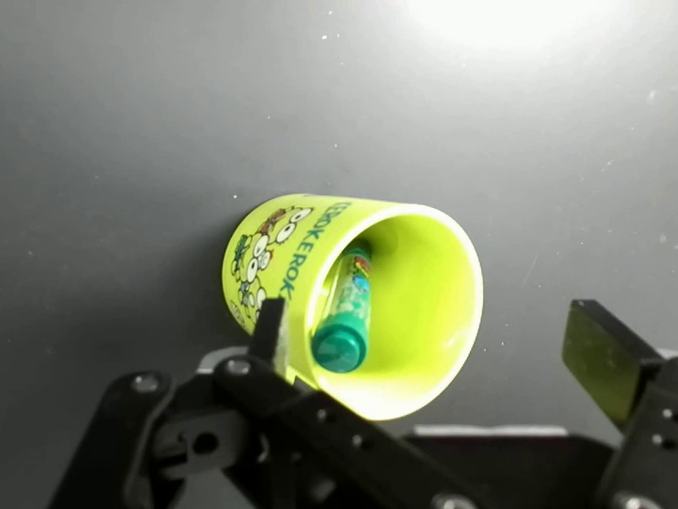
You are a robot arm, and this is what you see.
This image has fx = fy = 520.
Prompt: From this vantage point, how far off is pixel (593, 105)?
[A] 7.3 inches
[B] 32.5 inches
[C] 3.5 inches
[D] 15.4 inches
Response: [D]

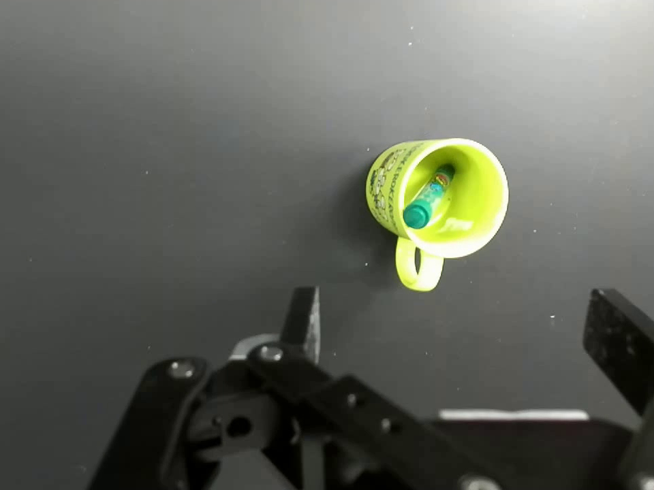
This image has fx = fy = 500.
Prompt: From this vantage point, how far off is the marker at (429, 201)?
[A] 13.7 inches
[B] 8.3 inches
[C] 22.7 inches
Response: [A]

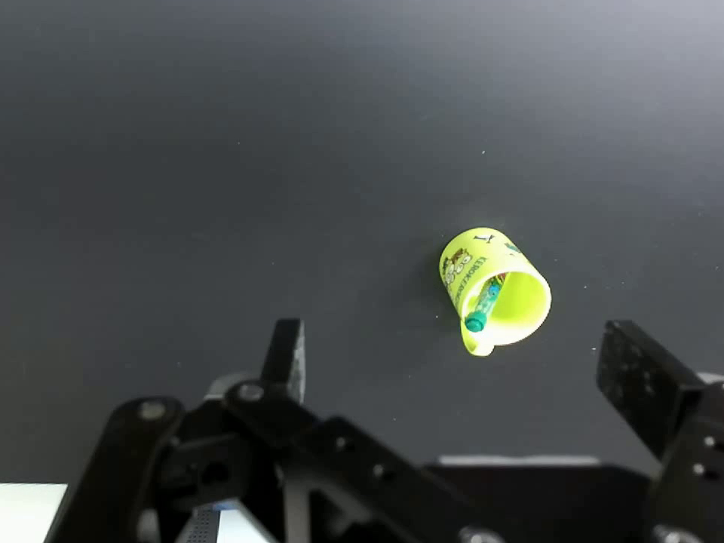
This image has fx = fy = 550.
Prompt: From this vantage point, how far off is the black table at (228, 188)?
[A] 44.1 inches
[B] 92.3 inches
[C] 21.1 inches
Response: [C]

